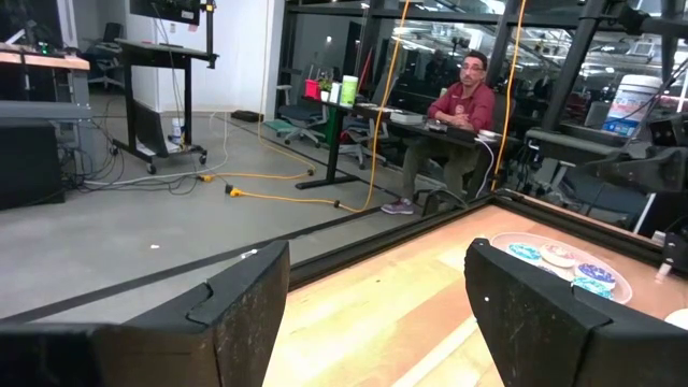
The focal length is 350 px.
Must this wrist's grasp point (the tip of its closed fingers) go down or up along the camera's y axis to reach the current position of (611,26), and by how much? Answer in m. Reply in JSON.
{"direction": "up", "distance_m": 0.496}

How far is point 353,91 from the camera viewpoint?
7.917 feet

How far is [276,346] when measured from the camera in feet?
1.01

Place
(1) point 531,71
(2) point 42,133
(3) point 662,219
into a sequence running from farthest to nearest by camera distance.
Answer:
(1) point 531,71 > (2) point 42,133 > (3) point 662,219

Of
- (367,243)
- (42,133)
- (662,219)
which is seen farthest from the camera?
(42,133)

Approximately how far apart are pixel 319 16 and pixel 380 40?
0.84 meters

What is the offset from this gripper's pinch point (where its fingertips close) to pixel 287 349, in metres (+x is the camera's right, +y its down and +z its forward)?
(-0.062, 0.115, 0.196)

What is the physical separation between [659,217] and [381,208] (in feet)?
6.37

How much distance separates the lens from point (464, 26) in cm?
329.1

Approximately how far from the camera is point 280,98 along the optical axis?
4329 millimetres

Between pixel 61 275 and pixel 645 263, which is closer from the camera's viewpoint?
pixel 645 263

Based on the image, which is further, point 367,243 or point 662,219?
point 662,219

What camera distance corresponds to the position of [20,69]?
6.608 feet

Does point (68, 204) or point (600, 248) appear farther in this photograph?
point (68, 204)

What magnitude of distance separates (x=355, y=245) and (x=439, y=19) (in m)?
3.51

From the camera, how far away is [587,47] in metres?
0.98

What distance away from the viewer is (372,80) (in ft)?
11.33

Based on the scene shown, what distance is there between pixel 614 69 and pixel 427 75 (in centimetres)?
162.1

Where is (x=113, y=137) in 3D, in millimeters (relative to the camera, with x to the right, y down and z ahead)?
(-1921, -499, 2834)

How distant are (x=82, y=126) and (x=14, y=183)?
1.821 feet

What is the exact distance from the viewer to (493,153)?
1.89 meters

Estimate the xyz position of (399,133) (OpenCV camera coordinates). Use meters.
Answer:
(0.387, -0.473, 2.579)

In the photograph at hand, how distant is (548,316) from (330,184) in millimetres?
2958

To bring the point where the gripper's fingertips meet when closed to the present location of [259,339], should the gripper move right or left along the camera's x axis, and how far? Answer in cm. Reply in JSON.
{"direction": "left", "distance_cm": 3.0}

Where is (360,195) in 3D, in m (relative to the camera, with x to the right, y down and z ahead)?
(0.113, -0.022, 2.915)

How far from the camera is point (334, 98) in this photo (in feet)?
8.02

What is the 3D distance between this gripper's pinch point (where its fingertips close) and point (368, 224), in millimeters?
2293
